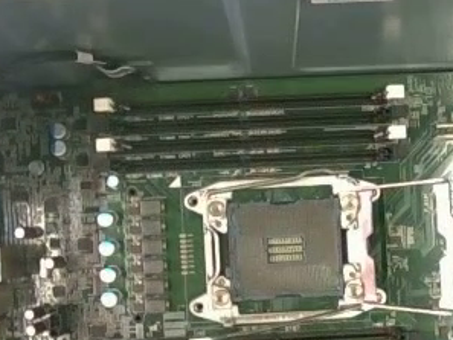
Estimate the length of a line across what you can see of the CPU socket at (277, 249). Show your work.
True span ≈ 8.5 cm
Edges: (206, 254), (367, 245)
Apparent span = √((367 − 206)² + (254 − 245)²) = 161 px
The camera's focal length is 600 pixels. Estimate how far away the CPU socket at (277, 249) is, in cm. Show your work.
Distance = focal length × true span / apparent span = 600 × 8.5 / 161 = 31.7 cm
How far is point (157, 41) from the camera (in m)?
0.253
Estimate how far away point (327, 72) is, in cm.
31.4
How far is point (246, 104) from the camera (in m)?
0.316
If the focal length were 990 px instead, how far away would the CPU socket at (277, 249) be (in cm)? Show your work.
Distance = focal length × true span / apparent span = 990 × 8.5 / 161 = 52.3 cm
